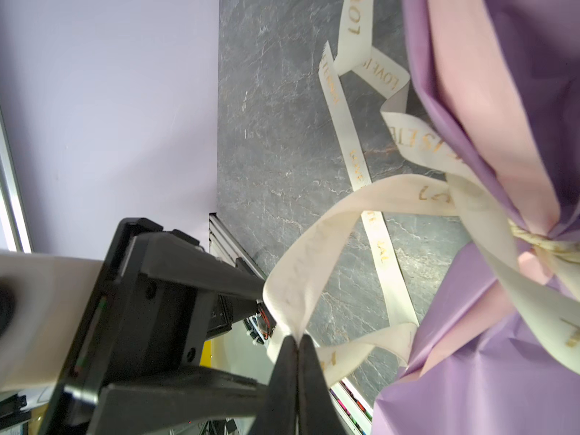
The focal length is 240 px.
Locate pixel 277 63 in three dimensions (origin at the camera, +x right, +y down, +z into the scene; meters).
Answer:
(-0.018, -0.215, 0.358)

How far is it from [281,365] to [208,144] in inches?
24.98

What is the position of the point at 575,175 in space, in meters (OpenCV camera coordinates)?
(0.122, -0.017, 0.100)

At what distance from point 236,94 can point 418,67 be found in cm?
43.5

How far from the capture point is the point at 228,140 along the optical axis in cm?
54.6

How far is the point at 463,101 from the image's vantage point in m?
0.115

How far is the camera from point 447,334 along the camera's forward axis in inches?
5.48

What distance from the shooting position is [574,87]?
108 mm

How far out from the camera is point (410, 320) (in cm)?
22.9

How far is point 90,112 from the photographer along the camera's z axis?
503 mm

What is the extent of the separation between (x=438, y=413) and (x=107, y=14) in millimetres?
721

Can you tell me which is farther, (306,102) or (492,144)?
(306,102)

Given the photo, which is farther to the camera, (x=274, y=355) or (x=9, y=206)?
(x=9, y=206)

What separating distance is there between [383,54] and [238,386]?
262 mm

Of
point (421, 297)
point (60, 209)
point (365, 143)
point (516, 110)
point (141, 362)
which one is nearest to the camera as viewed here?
point (516, 110)

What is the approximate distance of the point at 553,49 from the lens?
0.099m

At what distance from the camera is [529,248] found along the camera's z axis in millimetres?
116
